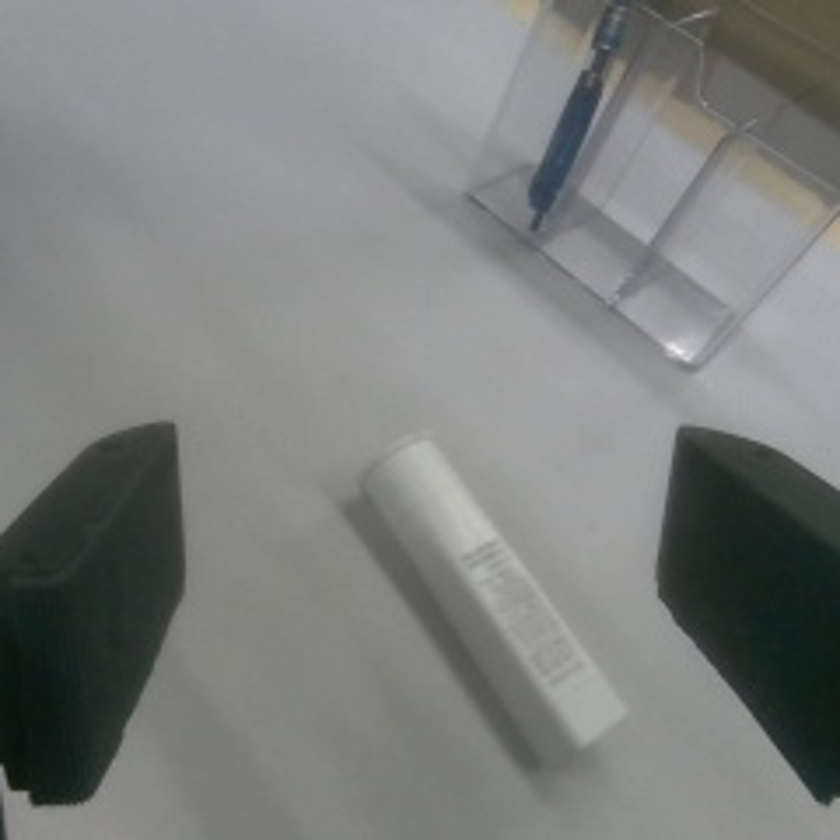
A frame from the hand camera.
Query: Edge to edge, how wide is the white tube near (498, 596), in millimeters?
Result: 25mm or so.
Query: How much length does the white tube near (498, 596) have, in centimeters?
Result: close to 8.5cm
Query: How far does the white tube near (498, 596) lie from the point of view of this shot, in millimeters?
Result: 190mm from the camera.
